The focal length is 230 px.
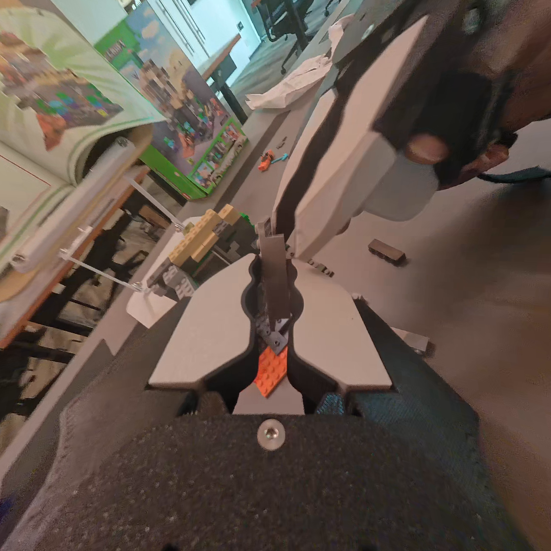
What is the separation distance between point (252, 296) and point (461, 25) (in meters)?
0.109

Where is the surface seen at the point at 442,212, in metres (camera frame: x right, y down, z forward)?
(0.146, -0.055, 0.202)

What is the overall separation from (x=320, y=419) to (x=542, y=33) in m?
0.157

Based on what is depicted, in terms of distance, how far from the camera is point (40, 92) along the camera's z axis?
0.851 feet

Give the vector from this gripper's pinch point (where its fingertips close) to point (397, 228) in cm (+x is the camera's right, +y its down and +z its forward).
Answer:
(11.7, -3.5, 7.4)

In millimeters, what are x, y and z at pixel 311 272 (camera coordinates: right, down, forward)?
(17, -1, 111)

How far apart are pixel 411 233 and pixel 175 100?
488mm

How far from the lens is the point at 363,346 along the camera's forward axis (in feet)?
0.243

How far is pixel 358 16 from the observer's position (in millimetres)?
123

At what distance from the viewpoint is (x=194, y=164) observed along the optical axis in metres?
0.477

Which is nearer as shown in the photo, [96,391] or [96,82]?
[96,391]

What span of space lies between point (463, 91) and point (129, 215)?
1.680 meters

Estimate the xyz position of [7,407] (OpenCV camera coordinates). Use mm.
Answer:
(-1697, 838, 1466)

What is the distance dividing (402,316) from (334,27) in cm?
82.4

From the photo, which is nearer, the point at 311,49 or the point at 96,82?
the point at 96,82

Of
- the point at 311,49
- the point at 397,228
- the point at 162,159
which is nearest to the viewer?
the point at 397,228

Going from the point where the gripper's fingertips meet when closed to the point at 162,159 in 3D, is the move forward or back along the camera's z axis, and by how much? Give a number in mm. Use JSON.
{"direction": "forward", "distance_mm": 305}

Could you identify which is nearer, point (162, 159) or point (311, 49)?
point (162, 159)

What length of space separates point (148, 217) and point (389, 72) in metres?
2.913

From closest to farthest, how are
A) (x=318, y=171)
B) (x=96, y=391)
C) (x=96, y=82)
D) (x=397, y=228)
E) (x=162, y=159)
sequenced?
(x=96, y=391) < (x=318, y=171) < (x=397, y=228) < (x=96, y=82) < (x=162, y=159)

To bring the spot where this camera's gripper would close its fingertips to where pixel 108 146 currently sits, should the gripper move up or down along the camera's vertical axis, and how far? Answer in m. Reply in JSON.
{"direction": "up", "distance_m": 0.163}

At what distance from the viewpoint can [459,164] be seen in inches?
3.81

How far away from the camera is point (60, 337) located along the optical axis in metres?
2.667

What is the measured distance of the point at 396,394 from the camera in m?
0.061

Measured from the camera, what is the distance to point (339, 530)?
0.038 metres

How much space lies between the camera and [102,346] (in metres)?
0.424

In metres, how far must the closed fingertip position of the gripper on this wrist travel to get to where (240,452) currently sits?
0.107
